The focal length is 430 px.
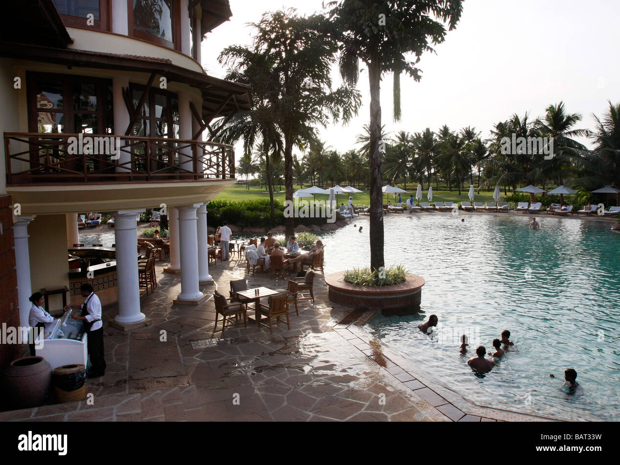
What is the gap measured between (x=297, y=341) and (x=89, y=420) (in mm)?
5624

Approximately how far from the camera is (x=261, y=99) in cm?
2278

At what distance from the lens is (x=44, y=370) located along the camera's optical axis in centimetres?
753

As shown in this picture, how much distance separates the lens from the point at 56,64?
1021 cm

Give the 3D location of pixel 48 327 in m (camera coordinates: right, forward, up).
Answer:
(-5.35, 8.84, -1.94)

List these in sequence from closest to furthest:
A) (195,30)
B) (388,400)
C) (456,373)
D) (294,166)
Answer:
(388,400)
(456,373)
(195,30)
(294,166)

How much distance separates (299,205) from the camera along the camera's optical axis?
38875 mm

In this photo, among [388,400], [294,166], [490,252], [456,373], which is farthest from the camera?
[294,166]

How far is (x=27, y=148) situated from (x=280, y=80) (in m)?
15.1

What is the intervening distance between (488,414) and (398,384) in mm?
1783

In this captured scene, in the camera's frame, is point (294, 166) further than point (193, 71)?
Yes

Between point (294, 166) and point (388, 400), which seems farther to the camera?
point (294, 166)

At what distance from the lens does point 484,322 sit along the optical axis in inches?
518

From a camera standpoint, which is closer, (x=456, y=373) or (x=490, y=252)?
(x=456, y=373)

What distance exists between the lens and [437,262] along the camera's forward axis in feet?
72.2

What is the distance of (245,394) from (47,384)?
11.4 ft

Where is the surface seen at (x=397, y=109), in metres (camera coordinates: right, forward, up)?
(3.24, 16.11, 4.59)

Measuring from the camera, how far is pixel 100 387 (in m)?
8.50

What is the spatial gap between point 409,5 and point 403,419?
13074mm

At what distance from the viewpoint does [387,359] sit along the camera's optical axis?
10.2 meters

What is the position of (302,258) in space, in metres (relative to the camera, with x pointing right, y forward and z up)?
(-0.34, 18.75, -1.13)

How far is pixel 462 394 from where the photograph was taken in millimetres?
8783

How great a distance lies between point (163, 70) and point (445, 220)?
35.3 m
